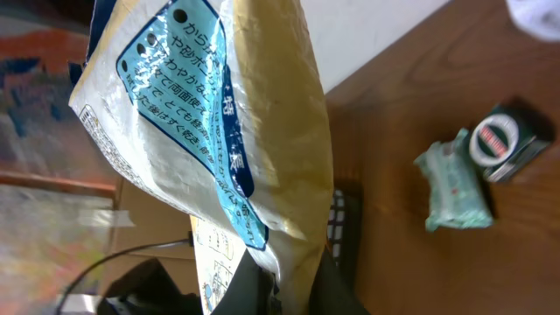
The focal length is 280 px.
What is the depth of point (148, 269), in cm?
31.3
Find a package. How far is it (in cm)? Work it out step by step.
Position in the image: (459, 211)
Edge pixels: (436, 142), (460, 227)
Apparent size = √((460 - 436)² + (227 - 142)²) = 88 px
Actual size ≈ 11.2 cm
Distance from the camera = focal length · actual size / apparent size = 280 · 11.2 / 88 = 35.6 cm
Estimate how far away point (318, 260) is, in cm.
7.0
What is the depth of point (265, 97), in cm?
7.2
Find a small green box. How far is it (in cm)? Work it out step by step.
Position in the image: (506, 141)
Edge pixels: (487, 117), (525, 164)
Apparent size = √((525 - 487)² + (164 - 117)²) = 60 px
Actual size ≈ 6.2 cm
Distance from the camera = focal length · actual size / apparent size = 280 · 6.2 / 60 = 28.9 cm
